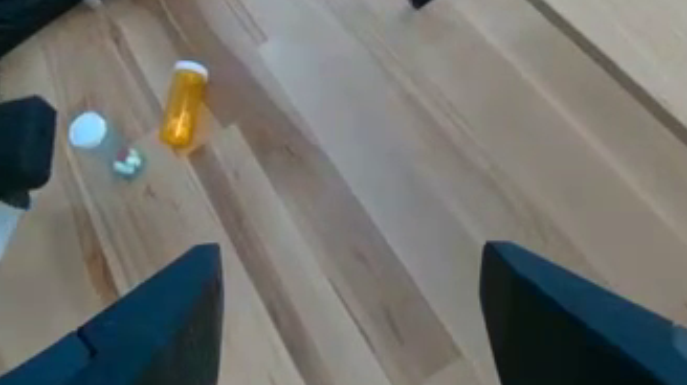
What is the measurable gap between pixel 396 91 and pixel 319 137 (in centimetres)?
6.2

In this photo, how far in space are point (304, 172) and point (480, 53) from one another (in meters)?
0.144

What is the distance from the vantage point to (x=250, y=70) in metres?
0.513

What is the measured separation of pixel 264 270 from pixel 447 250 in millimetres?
118

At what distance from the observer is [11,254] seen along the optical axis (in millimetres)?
508

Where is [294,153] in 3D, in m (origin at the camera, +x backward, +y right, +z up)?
(-0.473, -0.035, 0.027)

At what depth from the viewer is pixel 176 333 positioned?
7.7cm

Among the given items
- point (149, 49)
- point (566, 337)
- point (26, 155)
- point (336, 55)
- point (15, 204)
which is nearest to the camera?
point (566, 337)

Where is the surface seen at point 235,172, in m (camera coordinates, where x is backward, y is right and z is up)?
(-0.480, -0.077, 0.014)

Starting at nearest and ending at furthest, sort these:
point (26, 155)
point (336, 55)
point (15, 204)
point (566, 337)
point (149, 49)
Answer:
point (566, 337) < point (26, 155) < point (15, 204) < point (336, 55) < point (149, 49)

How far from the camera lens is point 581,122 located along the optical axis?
425 millimetres

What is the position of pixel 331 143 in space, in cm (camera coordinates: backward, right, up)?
(-46.8, -0.9, 3.4)

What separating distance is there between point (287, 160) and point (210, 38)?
0.453 feet

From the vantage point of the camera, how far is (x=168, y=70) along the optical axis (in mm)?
536

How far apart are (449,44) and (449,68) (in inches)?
0.75

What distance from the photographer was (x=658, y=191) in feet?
1.303

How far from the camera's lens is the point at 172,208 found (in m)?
0.483

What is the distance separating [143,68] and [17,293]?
0.201 m

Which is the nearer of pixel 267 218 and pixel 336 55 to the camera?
pixel 267 218

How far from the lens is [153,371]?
2.72 inches

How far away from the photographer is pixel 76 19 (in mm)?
591

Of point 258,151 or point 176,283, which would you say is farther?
point 258,151

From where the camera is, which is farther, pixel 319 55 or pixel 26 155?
pixel 319 55
